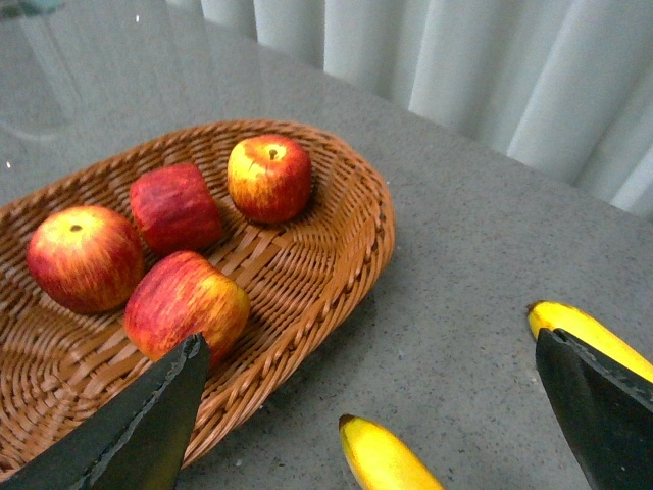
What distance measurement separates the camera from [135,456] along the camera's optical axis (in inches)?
2.71

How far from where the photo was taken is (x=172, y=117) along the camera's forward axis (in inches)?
20.48

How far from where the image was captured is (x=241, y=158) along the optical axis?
0.321 m

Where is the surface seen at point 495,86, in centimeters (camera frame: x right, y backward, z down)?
(19.7, -47.2, -19.2)

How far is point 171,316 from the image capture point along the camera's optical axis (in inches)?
8.60

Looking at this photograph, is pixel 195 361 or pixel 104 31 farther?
pixel 104 31

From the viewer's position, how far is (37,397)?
247mm

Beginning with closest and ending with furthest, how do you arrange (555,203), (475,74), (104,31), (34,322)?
(34,322) → (555,203) → (475,74) → (104,31)

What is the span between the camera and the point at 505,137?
1.581 ft

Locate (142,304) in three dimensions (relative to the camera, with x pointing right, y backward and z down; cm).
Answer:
(-10.2, -22.4, 3.0)

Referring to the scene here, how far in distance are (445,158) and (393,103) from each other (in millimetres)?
137

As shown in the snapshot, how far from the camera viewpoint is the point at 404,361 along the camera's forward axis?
0.956 feet

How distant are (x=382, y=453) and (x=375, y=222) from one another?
0.148m

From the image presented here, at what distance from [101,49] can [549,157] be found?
70.9cm

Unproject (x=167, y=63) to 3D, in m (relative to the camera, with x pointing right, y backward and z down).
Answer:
(-0.250, -0.634, -0.293)

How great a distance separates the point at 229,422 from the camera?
19.4 cm

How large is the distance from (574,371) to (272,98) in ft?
1.761

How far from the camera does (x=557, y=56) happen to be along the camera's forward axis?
1.248ft

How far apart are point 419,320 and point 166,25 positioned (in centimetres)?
74.1

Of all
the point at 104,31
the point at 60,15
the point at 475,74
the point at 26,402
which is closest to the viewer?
the point at 26,402

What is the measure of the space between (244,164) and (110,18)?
69.4 centimetres

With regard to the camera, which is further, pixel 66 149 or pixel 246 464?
pixel 66 149

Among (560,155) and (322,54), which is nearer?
(560,155)
